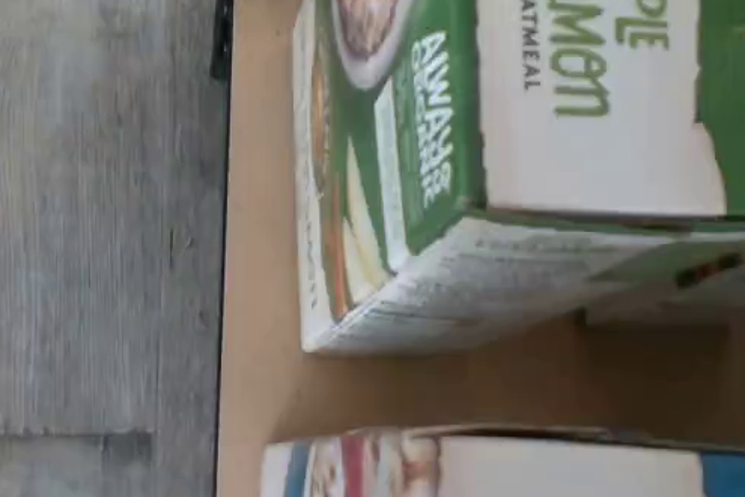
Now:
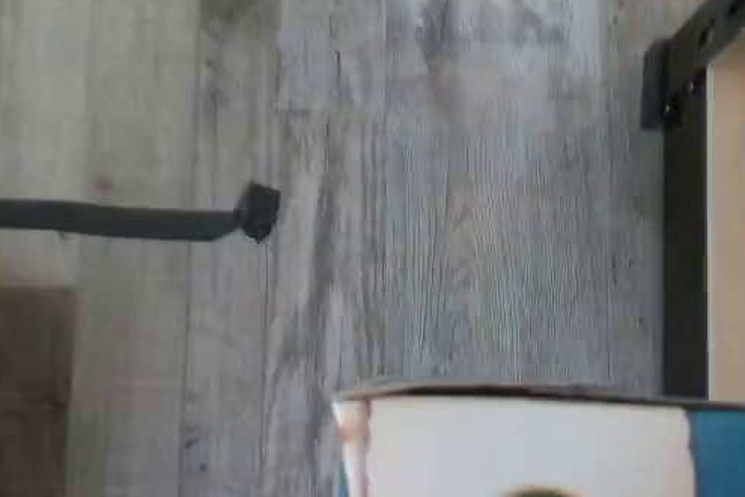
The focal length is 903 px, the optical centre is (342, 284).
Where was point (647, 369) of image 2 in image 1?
[206, 377]
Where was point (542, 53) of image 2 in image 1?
out of view
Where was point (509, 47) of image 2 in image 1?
out of view
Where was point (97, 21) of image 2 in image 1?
out of view
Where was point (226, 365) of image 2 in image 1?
out of view
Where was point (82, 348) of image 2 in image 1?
out of view
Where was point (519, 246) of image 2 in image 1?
[48, 220]
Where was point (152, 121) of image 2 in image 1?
out of view
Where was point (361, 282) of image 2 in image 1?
out of view
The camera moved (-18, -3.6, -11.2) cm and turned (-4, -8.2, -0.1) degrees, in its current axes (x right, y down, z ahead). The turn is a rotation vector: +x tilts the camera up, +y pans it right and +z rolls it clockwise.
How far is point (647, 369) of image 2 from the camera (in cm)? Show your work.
Same point in image 1: (206, 377)
Lens distortion: small
Corrected for the turn = (206, 377) rotated by (4, 8.2, 0.1) degrees = (337, 313)
Shift in x = 337 - 647 = -310 px
Pixels from centre = 337 - 342 = -5 px
Depth = (focal length * move right - pixels from centre * move ahead) / shift = (903 * (-18) - (-5) * (-11.2)) / (-310) = (-16254 - 56) / (-310) = -16310 / (-310) = 52.6 cm
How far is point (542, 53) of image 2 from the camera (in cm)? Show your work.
Same point in image 1: out of view, so can't triangulate
Depth: about 55.7 cm
